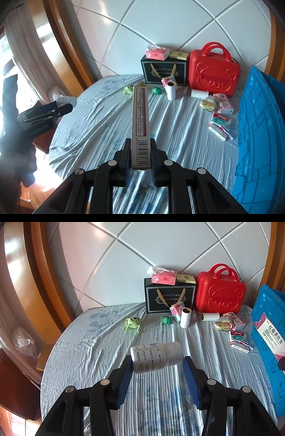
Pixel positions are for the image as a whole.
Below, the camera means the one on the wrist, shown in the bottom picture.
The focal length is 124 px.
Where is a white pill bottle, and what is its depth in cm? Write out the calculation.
Position in the image: (155, 356)
Edge pixels: (154, 344), (160, 369)
Apparent size = sqrt((160 - 154)^2 + (369 - 344)^2) = 26 px
Actual size ≈ 2.5 cm
Distance = focal length * actual size / apparent size = 124 * 2.5 / 26 = 11.9 cm
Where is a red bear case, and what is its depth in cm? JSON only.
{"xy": [221, 295], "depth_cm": 58.5}
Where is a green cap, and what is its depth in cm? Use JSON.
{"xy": [166, 320], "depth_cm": 62.8}
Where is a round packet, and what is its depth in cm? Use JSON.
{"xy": [223, 323], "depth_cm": 58.5}
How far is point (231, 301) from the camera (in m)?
0.603
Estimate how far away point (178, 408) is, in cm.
35.1
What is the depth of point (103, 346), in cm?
54.9
